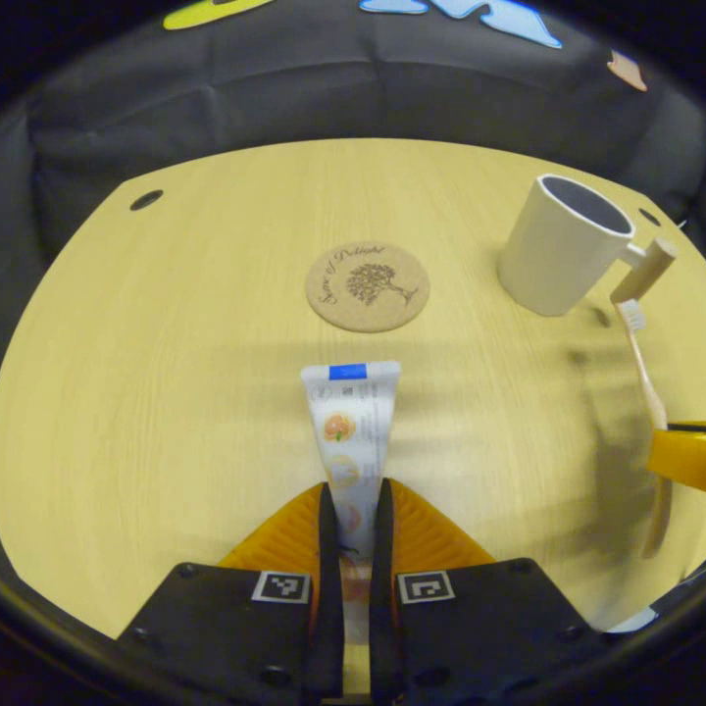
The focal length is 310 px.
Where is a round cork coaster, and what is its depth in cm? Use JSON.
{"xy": [367, 287], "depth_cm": 22.0}
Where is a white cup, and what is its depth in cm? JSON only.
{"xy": [572, 233], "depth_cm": 14.5}
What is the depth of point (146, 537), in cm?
13.2
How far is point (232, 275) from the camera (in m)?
0.235
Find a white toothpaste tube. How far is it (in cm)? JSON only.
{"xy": [349, 390], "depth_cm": 13.8}
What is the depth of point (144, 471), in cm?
15.5
